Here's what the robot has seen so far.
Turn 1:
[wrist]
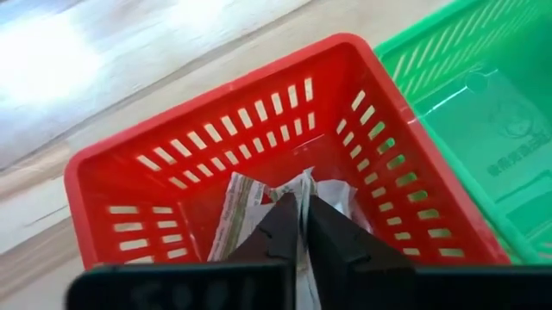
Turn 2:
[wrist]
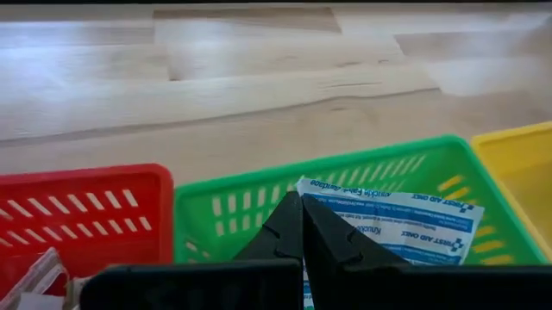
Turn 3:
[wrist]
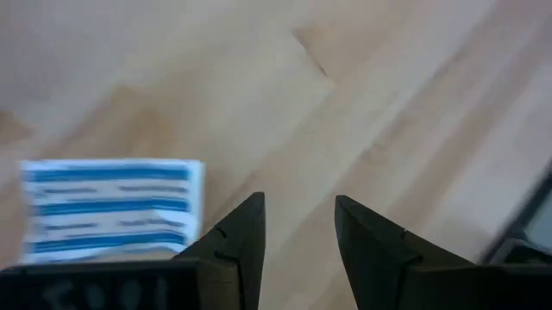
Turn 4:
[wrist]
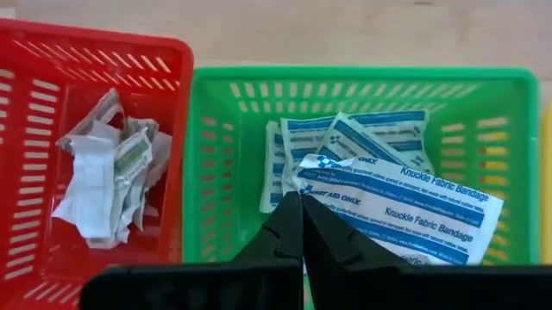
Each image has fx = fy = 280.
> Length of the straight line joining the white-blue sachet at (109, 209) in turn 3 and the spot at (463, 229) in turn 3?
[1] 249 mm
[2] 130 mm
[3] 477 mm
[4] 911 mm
[1] 249 mm
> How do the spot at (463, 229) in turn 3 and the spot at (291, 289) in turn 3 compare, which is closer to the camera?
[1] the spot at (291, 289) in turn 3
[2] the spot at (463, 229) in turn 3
[1] the spot at (291, 289) in turn 3
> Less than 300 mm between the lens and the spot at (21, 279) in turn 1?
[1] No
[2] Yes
[2] Yes
